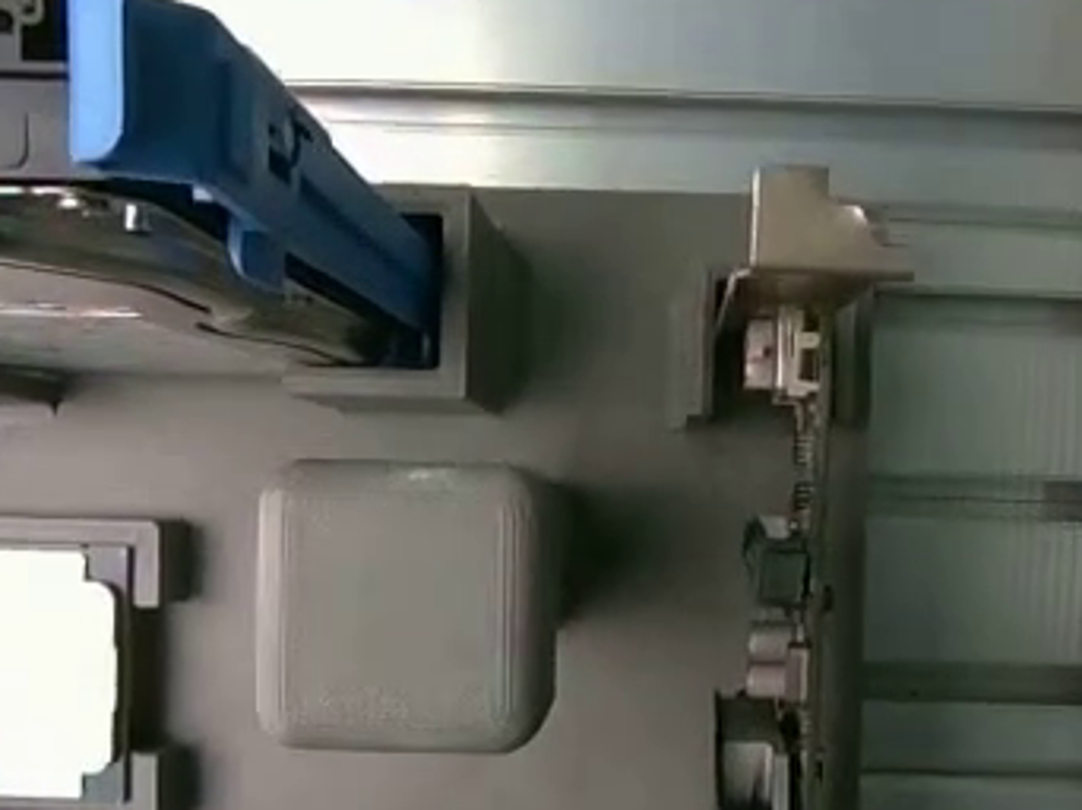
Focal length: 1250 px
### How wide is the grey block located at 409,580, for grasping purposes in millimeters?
~29 mm

